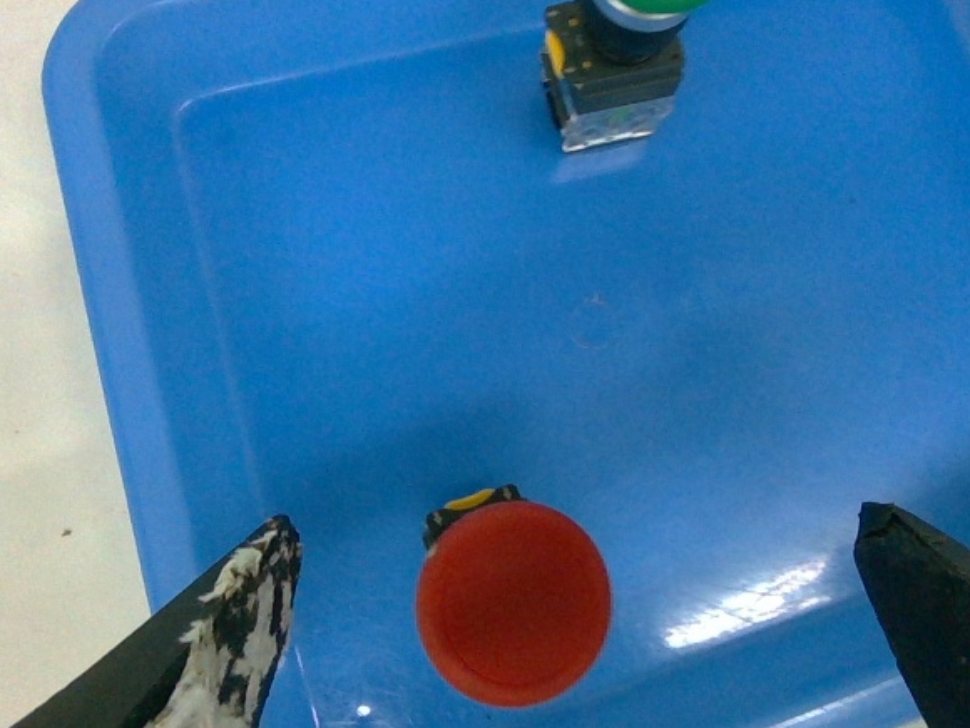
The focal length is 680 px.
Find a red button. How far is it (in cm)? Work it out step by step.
Pixel: (514, 599)
Edge pixels: (500, 707), (527, 501)
Apparent span = √((527 - 500)² + (707 - 501)²) = 208 px
Real span ≈ 3.8 cm
Depth = focal length × real span / apparent span = 680 × 3.8 / 208 = 12.4 cm
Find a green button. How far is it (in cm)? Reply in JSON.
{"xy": [631, 35], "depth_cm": 17.1}
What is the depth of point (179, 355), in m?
0.19
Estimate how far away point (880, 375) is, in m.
0.23
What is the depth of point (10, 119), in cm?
21.2
